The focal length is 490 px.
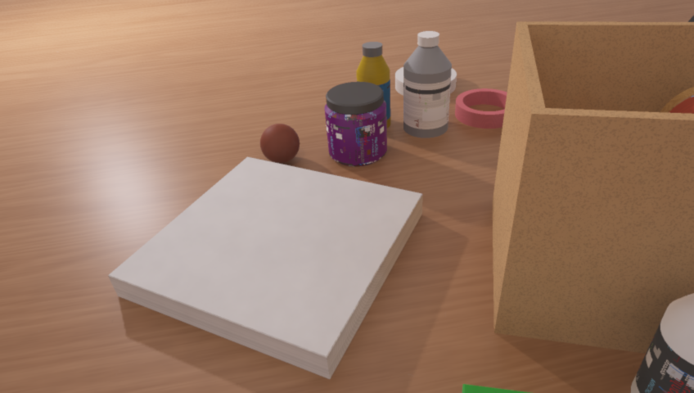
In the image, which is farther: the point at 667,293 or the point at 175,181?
the point at 175,181

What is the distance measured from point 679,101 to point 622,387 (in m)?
0.25

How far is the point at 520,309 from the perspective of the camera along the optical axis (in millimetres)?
422

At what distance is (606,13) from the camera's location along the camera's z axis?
1.18 metres

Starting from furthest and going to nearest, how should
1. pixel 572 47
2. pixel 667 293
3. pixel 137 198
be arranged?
pixel 137 198, pixel 572 47, pixel 667 293

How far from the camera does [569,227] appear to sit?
1.188ft

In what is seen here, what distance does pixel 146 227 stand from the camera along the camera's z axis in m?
0.61

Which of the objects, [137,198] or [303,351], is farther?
[137,198]

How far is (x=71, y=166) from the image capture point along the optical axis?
2.444 ft

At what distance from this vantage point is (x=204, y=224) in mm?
554

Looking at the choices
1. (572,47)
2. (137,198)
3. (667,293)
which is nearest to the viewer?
(667,293)

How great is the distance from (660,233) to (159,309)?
1.453ft

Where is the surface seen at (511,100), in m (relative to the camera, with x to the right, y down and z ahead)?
(0.155, -0.090, 0.459)

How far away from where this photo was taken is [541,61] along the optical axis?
0.48m

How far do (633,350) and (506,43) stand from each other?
79.4 cm

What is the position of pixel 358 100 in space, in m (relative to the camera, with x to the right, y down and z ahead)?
(0.016, -0.127, 0.645)

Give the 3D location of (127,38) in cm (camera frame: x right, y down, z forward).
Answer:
(-57.1, -40.9, 126.9)

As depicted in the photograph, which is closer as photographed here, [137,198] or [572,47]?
[572,47]

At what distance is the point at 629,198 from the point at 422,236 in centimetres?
25.3

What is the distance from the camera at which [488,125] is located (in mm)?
754

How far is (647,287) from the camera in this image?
1.241 feet

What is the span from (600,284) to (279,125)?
454 mm

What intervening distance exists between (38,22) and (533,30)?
5.017ft
